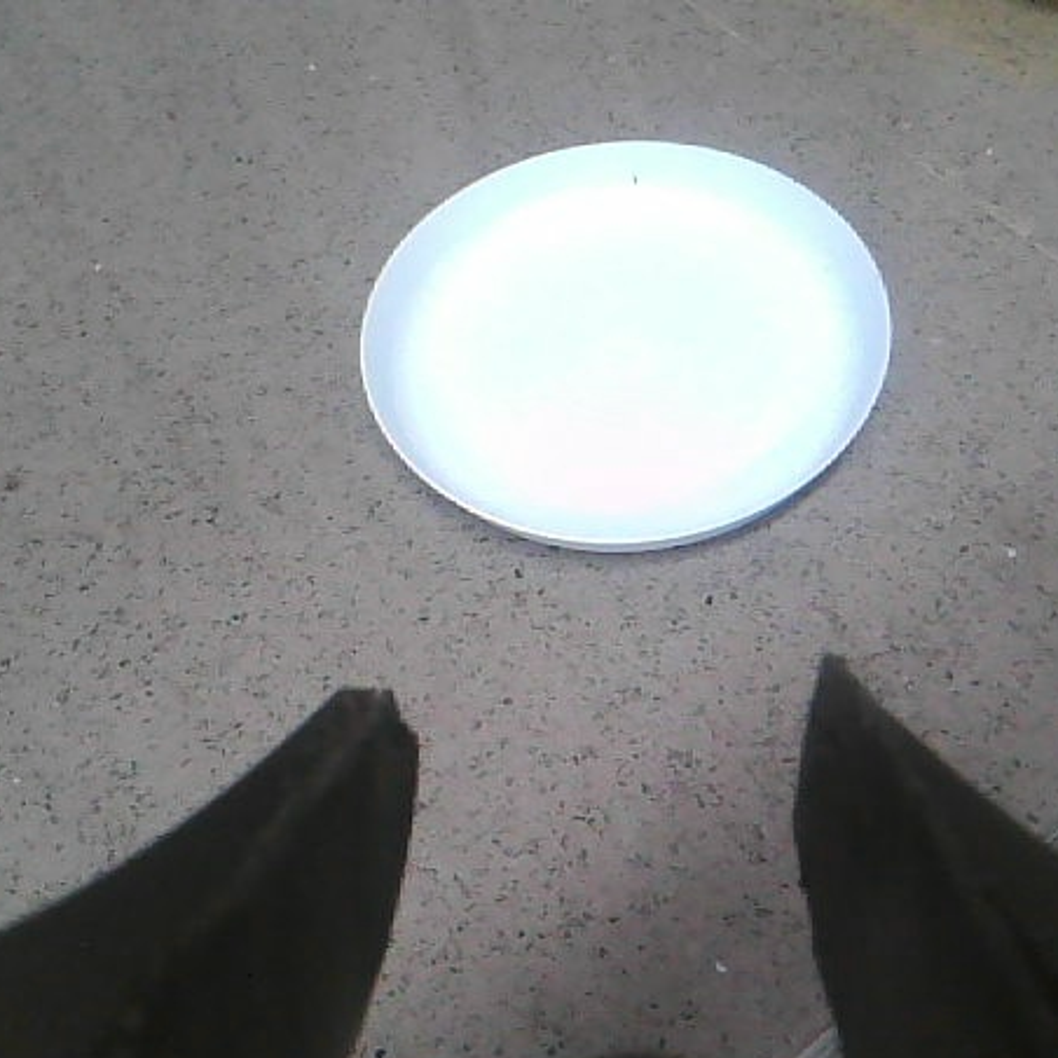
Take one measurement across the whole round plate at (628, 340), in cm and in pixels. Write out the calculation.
Actual size ≈ 18.1 cm
Edge pixels: (361, 346), (888, 346)
Size in the image = 888 - 361 = 527 px
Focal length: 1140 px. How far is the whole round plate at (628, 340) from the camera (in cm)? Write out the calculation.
Depth = focal length × actual size / size in the image = 1140 × 18.1 / 527 = 39.2 cm
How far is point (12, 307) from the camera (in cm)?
44.7
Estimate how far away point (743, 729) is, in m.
0.334
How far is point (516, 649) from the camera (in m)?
0.352
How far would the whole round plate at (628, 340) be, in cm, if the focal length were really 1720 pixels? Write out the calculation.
Depth = focal length × actual size / size in the image = 1720 × 18.1 / 527 = 59.1 cm
